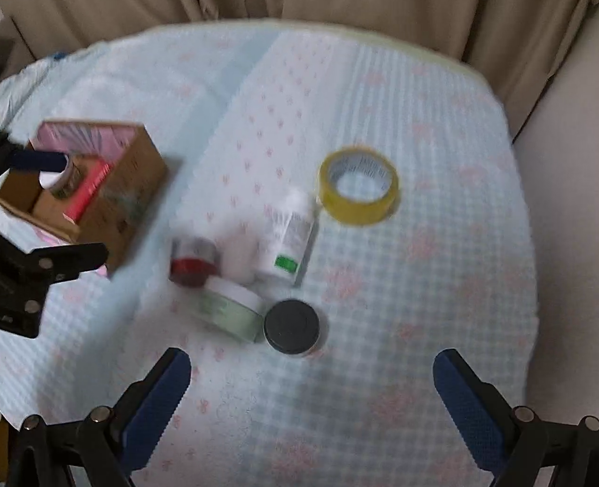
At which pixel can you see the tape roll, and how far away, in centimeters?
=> (359, 186), 37.4 centimetres
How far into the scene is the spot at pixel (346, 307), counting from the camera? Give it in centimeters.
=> 30.8 centimetres
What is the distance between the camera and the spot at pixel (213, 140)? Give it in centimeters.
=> 41.5 centimetres
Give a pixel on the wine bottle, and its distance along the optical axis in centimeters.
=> not in frame
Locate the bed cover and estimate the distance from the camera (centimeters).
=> (427, 278), 31.9 centimetres
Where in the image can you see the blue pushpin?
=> not visible
